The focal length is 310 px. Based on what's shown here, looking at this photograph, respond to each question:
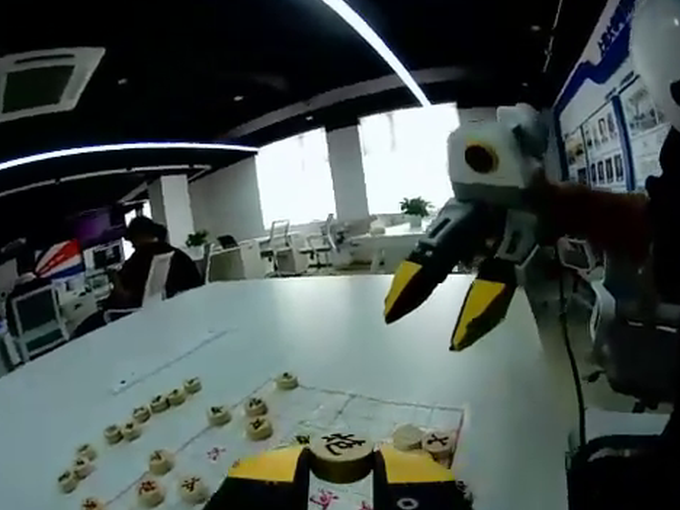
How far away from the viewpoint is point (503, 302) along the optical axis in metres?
0.169

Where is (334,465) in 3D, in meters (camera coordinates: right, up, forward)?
(-0.002, -0.077, 0.093)

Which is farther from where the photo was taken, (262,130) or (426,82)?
(262,130)

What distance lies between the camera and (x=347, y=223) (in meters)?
4.797

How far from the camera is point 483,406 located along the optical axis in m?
0.252

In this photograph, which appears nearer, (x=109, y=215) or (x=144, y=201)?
(x=109, y=215)

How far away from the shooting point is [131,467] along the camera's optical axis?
0.197 meters

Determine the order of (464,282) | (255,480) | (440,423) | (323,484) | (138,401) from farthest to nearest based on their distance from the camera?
1. (464,282)
2. (138,401)
3. (440,423)
4. (323,484)
5. (255,480)

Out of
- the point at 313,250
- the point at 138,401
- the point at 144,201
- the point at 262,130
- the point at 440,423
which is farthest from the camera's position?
the point at 144,201

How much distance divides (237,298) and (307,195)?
4.481m

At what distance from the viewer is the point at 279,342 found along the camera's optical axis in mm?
495

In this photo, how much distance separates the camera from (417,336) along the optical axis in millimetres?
445

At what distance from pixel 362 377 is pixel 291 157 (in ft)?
17.407

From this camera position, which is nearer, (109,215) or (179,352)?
(179,352)

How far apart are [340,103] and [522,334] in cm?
462.1

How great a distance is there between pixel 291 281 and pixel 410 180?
3.895m

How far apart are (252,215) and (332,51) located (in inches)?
138.71

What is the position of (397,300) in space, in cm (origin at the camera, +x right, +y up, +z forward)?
(4.0, -3.1, 20.8)

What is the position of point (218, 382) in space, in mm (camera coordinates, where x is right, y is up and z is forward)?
(-169, -172, 372)

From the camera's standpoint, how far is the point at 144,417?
282 mm

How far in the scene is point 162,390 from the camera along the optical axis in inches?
14.14

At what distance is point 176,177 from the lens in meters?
5.580

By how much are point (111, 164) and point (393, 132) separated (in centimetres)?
458.5
